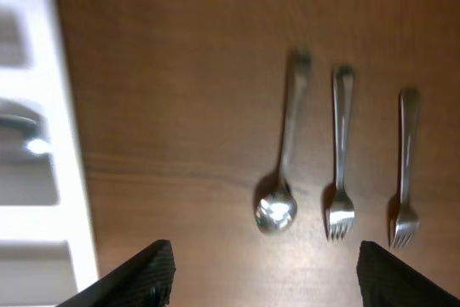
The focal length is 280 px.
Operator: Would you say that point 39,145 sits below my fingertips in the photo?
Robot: No.
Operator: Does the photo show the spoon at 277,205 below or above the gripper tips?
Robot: The spoon at 277,205 appears above the gripper tips in the photo.
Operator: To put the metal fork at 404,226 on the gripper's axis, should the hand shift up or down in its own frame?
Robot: You'd move down.
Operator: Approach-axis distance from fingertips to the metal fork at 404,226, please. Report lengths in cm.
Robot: About 17.3 centimeters.
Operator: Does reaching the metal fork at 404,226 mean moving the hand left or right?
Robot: The answer is right.
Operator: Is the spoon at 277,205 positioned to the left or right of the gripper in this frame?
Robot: Confirmed: right.
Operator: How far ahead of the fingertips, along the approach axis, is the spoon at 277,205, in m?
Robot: The spoon at 277,205 is 0.160 meters ahead.
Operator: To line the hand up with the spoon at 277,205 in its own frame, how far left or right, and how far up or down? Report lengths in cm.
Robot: It's 1.4 centimeters to the right and 9.4 centimeters down in the gripper's frame.
